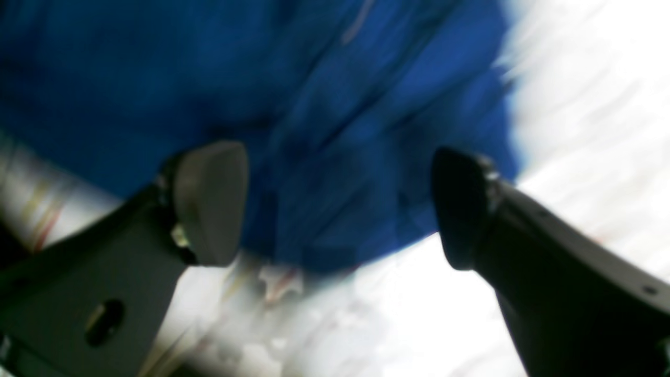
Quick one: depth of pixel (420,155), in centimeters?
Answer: 16.1
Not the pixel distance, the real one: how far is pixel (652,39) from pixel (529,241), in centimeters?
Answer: 20.2
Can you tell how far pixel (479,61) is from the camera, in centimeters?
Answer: 18.0
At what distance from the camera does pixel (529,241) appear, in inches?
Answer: 2.4
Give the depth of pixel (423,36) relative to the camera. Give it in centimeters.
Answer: 18.1
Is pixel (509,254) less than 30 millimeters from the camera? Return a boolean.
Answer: False
